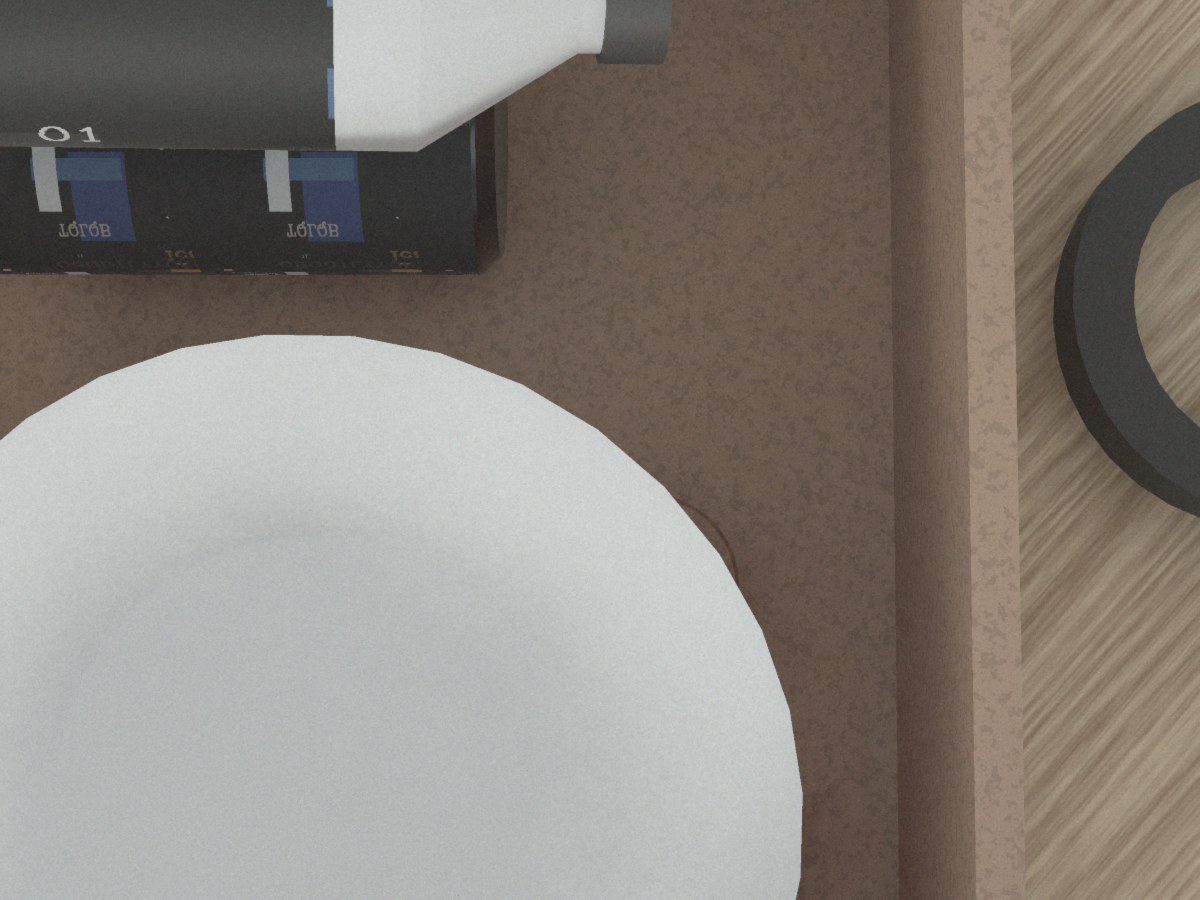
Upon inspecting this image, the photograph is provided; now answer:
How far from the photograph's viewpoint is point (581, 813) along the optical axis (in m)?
0.45

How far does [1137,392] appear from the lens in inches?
20.46

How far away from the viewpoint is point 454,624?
0.44 metres

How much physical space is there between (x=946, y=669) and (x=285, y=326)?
7.45 inches

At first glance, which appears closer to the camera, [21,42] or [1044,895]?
[21,42]

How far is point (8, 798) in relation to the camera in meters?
0.45

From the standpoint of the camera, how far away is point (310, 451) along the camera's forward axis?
430 mm

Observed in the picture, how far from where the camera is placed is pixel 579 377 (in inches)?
21.36

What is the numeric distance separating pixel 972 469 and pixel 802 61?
0.539 ft

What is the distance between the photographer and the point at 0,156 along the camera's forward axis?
0.48m

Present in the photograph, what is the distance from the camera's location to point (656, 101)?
55.0cm

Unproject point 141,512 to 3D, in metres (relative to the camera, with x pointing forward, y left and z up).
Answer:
(0.435, 0.089, -0.012)

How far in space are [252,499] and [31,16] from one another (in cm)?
10.0

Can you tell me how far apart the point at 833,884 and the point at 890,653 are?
0.06m

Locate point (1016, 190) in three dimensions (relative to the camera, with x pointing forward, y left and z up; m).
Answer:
(0.550, -0.103, 0.064)

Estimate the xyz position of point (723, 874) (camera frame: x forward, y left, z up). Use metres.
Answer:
(0.435, -0.024, -0.083)

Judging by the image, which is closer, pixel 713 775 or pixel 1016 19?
pixel 713 775

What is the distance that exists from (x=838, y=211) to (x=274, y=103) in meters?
0.17

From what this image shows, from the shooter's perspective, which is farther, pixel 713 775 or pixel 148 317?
pixel 148 317

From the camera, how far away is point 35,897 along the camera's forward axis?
17.71 inches

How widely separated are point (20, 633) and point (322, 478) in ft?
0.22
